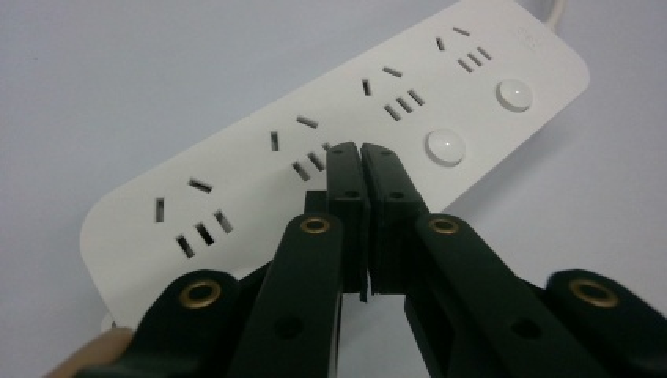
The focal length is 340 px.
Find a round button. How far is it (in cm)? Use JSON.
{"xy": [513, 90], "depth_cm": 14.3}
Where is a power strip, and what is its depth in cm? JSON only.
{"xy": [445, 96], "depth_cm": 14.0}
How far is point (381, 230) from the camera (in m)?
0.08
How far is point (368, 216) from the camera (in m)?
0.08
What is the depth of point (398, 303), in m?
0.13
